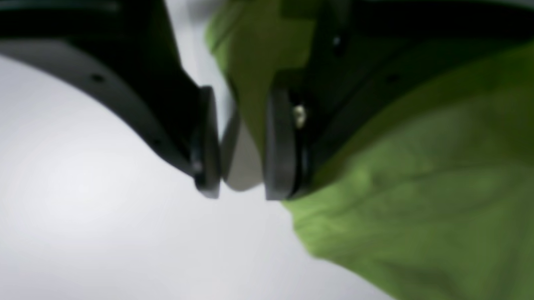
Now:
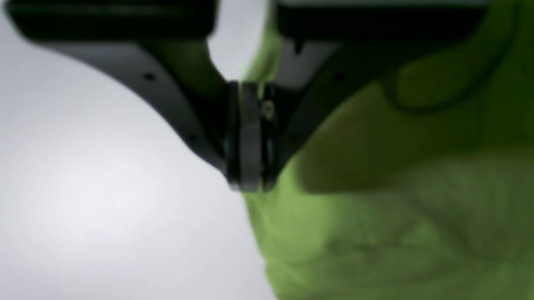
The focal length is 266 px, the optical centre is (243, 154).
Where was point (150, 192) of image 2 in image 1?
[150, 184]
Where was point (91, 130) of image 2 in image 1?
[38, 97]
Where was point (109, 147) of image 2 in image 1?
[72, 121]
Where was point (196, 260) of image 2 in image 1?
[232, 271]
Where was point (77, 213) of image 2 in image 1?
[41, 226]
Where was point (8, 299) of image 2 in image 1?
out of view
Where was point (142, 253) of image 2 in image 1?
[151, 270]
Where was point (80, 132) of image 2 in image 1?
[21, 102]
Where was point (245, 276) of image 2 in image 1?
[303, 285]
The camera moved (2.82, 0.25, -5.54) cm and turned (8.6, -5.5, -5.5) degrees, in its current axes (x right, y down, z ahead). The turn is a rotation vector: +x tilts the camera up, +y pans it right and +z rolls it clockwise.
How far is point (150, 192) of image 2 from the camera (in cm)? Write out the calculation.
In image 1: (150, 184)
Lens distortion: small
Corrected for the turn = (150, 184) rotated by (-8.6, 5.5, 5.5) degrees = (171, 216)
Disparity in y = 216 − 192 = 24 px
Pixels from centre = 216 − 154 = 62 px
Depth = (focal length × move down − pixels from centre × move ahead) ÷ disparity = (266 × 0.25 − 62 × (-5.54)) ÷ 24 = (66.5 − (-343.48)) ÷ 24 = 409.98 ÷ 24 = 17.1 cm
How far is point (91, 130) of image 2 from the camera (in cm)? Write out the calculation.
In image 1: (38, 97)
Lens distortion: small
Corrected for the turn = (38, 97) rotated by (-8.6, 5.5, 5.5) degrees = (84, 124)
Disparity in x = 84 − 91 = -7 px, too small to triangulate
Estimated depth ≈ 18.7 cm
